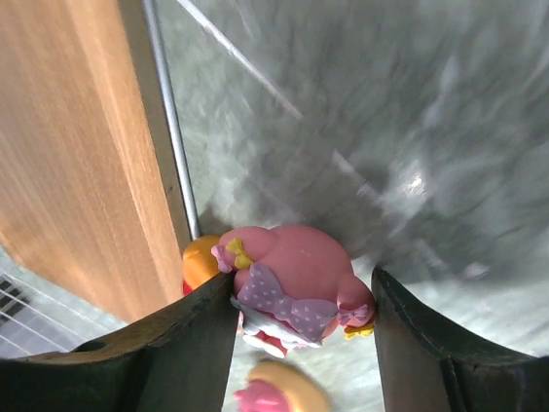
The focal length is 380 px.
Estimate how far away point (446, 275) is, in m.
0.135
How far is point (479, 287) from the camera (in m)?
0.132
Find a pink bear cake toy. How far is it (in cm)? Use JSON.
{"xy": [297, 286], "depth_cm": 12.0}
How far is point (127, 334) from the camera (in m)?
0.085
